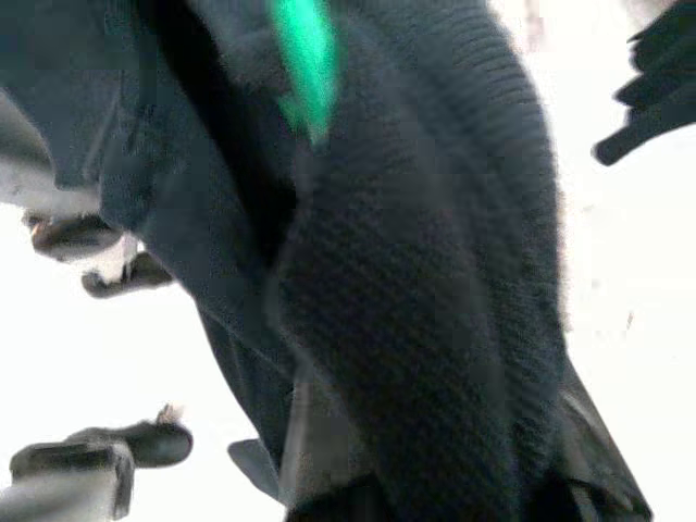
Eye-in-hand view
distance camera to pixel (x=133, y=389):
26.0 inches
true distance pixel (x=170, y=506) to pixel (x=25, y=318):
14.3 inches
distance from camera to pixel (x=112, y=376):
26.0 inches
pixel (x=170, y=506) z-depth:
25.2 inches
pixel (x=378, y=310) observed depth:
2.7 inches
line length pixel (x=409, y=450) to pixel (x=378, y=310):
0.9 inches
pixel (x=133, y=389) ↔ pixel (x=112, y=376) distance:
1.5 inches
pixel (x=409, y=450) depth from viewpoint:
2.6 inches
